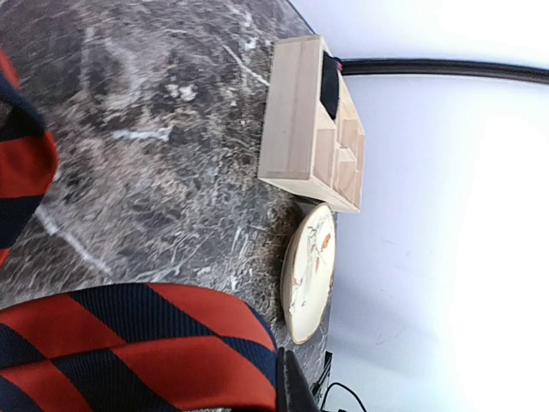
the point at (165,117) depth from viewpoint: 17 cm.
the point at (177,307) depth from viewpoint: 9 cm.
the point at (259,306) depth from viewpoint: 31 cm.
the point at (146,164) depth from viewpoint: 16 cm.
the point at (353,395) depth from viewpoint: 69 cm.
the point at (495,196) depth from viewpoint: 51 cm.
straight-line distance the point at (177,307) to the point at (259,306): 23 cm.
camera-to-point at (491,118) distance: 49 cm.
